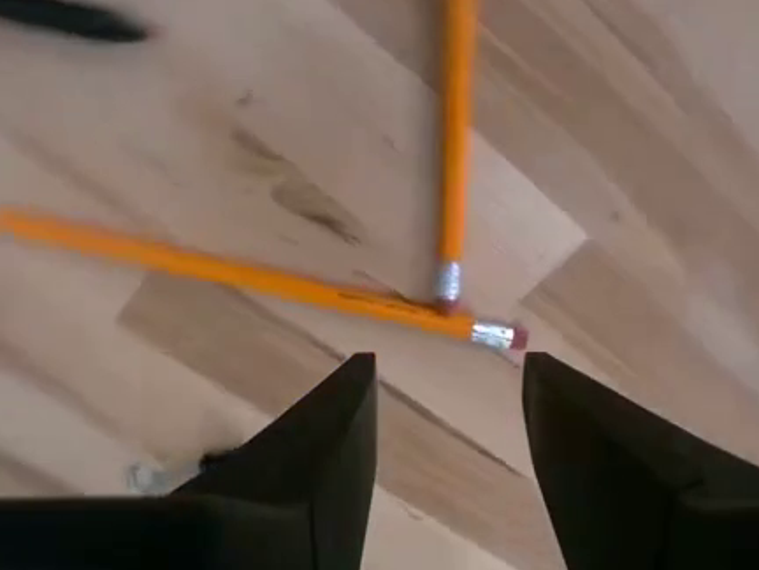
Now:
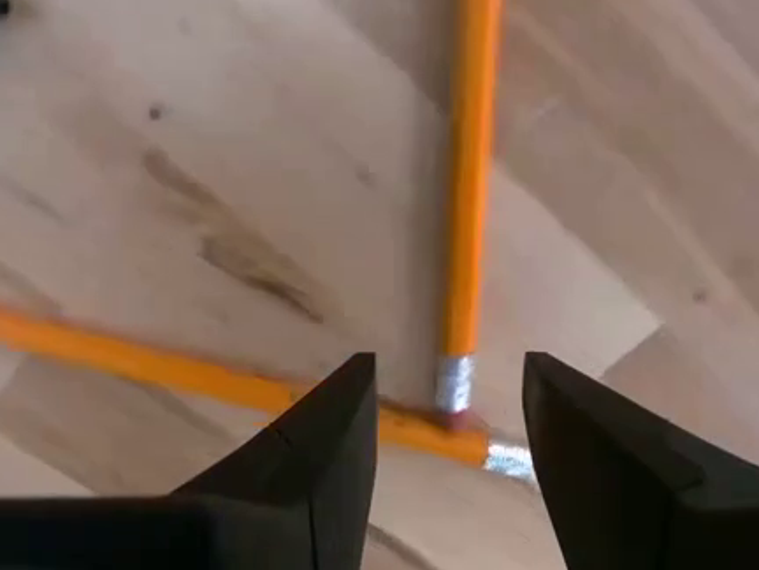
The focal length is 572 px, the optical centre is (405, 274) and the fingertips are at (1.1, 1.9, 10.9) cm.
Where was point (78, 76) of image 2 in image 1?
[189, 77]
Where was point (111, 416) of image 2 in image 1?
[210, 313]
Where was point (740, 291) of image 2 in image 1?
[642, 212]
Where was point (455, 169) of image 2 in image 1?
[446, 133]
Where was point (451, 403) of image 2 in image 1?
[446, 293]
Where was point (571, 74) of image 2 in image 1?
[521, 68]
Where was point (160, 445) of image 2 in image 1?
[245, 334]
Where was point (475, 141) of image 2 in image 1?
[458, 115]
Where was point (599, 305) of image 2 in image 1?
[546, 224]
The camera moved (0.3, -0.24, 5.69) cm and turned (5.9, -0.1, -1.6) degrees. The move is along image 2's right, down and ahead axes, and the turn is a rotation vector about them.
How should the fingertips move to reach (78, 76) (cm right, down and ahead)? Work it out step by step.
Match in image 1: (189, 77)
Lens distortion: small
Without the rotation = (189, 77) rotated by (-5.9, 0.1, 1.6) degrees = (201, 135)
Shift in x = 201 - 78 = 123 px
Pixels from centre = 201 - 405 = -204 px
Depth = (focal length * move right - pixels from centre * move ahead) / shift = (572 * 0.3 - (-204) * 5.69) / 123 = (171.6 - (-1160.76)) / 123 = 1332.36 / 123 = 10.8 cm
Right of the camera = (x - centre x) * depth / focal length = (78 - 405) * 10.8 / 572 = -6.2 cm
Down from the camera = (y - centre y) * depth / focal length = (76 - 274) * 10.8 / 572 = -3.7 cm
From the fingertips = (right, down, depth) - fingertips = (-6.2, -3.7, 10.8) - (1.1, 1.9, 10.9) = (-7.3, -5.6, -0.1) cm
Would closing now pinch that exact spot? no
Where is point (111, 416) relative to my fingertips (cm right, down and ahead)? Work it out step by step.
Match in image 1: (210, 313)
Lens distortion: small
Without the rotation = (210, 313) rotated by (-5.9, 0.1, 1.6) degrees = (207, 367)
Shift in x = 207 - 111 = 96 px
Pixels from centre = 207 - 405 = -198 px
Depth = (focal length * move right - pixels from centre * move ahead) / shift = (572 * 0.3 - (-198) * 5.69) / 96 = (171.6 - (-1126.62)) / 96 = 1298.22 / 96 = 13.5 cm
Right of the camera = (x - centre x) * depth / focal length = (111 - 405) * 13.5 / 572 = -6.9 cm
Down from the camera = (y - centre y) * depth / focal length = (416 - 274) * 13.5 / 572 = 3.4 cm
From the fingertips = (right, down, depth) - fingertips = (-6.9, 3.4, 13.5) - (1.1, 1.9, 10.9) = (-8.0, 1.5, 2.6) cm
Would closing now pinch that exact spot? no
